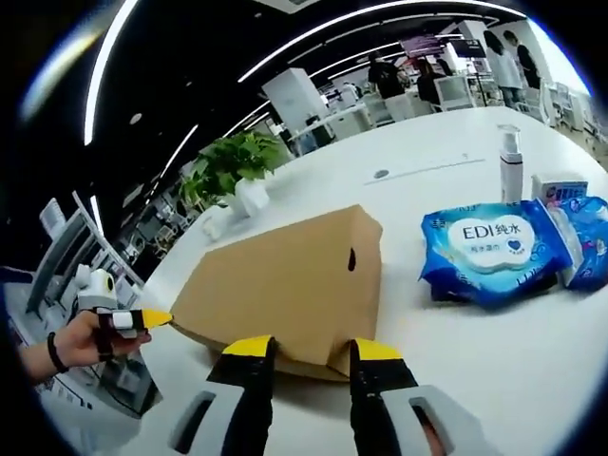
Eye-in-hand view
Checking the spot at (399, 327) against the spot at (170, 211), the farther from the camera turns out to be the spot at (170, 211).
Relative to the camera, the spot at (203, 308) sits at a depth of 18.8 centimeters.
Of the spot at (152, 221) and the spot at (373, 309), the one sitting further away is the spot at (152, 221).
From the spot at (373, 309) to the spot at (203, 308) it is 17.2 centimeters.
